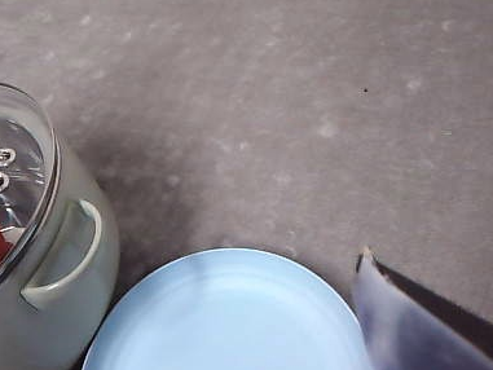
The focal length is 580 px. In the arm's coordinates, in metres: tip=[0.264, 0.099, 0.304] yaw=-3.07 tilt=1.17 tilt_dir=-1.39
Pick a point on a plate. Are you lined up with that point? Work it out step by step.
Plate: at (227, 368)
Spot straight below the gripper: below the image
Offset right in the image ~ -0.027 m
Offset up in the image ~ 0.108 m
Image right, in the arm's axes = (cos(yaw), sin(yaw)) = (cos(-3.07), sin(-3.07)) = (-0.997, -0.072)
Image up, in the arm's axes = (-sin(yaw), cos(yaw)) = (0.072, -0.997)
Move = offset right * image right + offset up * image up = -0.027 * (-0.997, -0.072) + 0.108 * (0.072, -0.997) = (0.035, -0.106) m
New position = tip + move = (0.264, 0.099) + (0.035, -0.106) = (0.299, -0.007) m
Distance to move = sqrt(0.035**2 + (-0.106)**2) = 0.112 m
Lined up (within 0.02 m)? 0.112 >= 0.02, so no
